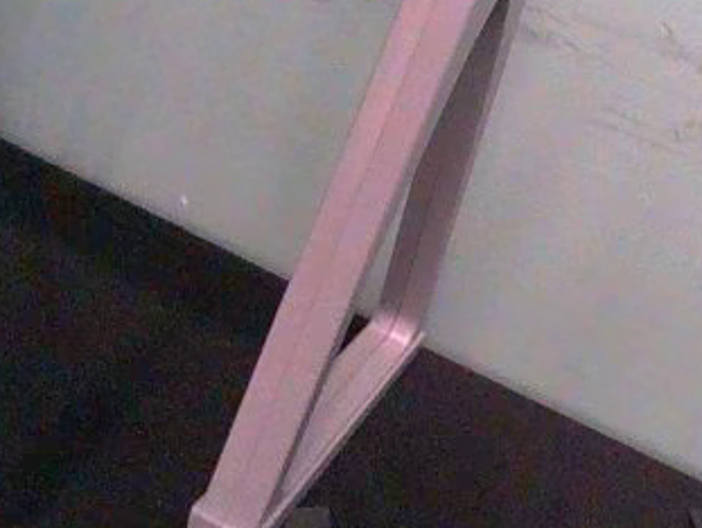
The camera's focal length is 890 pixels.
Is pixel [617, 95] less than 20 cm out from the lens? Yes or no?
No
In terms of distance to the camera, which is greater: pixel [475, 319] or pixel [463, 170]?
Pixel [475, 319]
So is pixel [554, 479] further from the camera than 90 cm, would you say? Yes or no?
No
